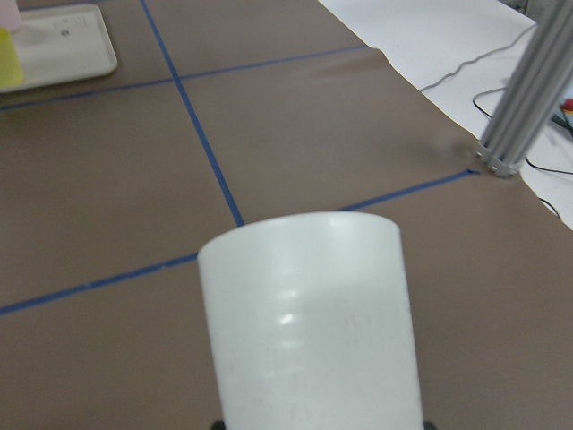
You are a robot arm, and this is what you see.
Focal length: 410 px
[request] How much farther off is pixel <163, 143> than pixel <550, 287>, in inches? Digits only.
[reply] 5.7
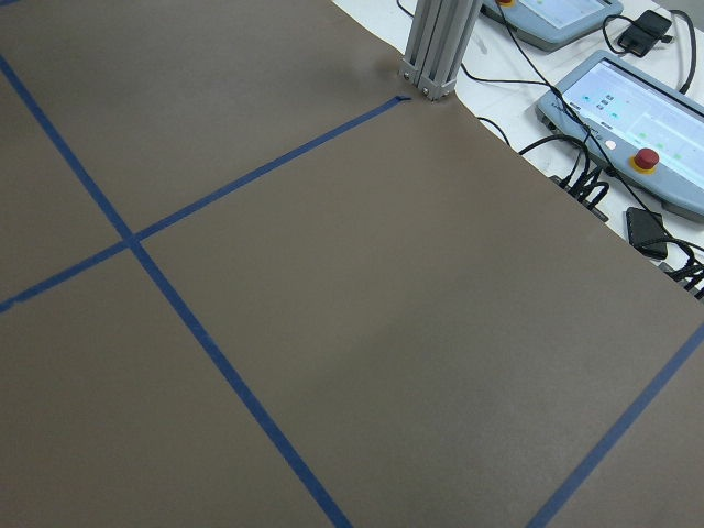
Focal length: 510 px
[request] How much farther off is pixel <358, 268> than pixel <268, 480>, in inches? Digits only.
[reply] 4.1
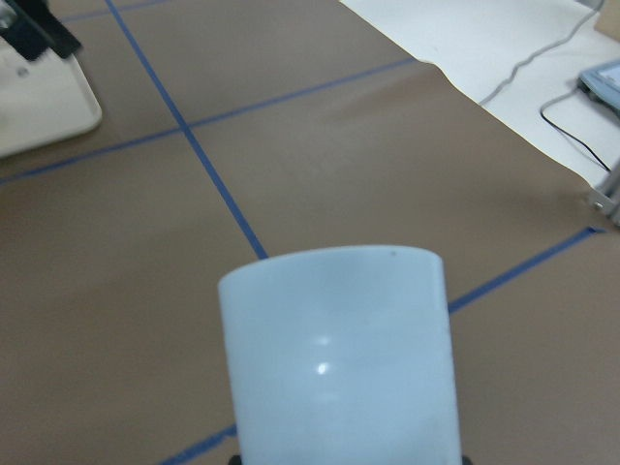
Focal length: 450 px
[request] How much farther off is pixel <201, 360> than pixel <241, 358>, in inches? Digits only.
[reply] 10.3
